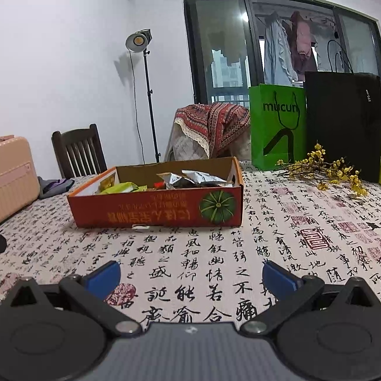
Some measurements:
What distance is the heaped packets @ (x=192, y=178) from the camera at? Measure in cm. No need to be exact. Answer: 40 centimetres
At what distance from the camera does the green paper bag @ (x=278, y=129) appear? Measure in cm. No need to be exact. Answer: 61 centimetres
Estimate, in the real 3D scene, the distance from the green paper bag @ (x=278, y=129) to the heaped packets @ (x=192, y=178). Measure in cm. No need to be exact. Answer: 38 centimetres
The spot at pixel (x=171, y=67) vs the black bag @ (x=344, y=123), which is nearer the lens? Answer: the black bag @ (x=344, y=123)
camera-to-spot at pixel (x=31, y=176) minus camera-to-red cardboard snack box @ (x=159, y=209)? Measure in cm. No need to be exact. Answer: 24 centimetres
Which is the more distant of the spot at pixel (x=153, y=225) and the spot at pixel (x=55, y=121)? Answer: the spot at pixel (x=55, y=121)
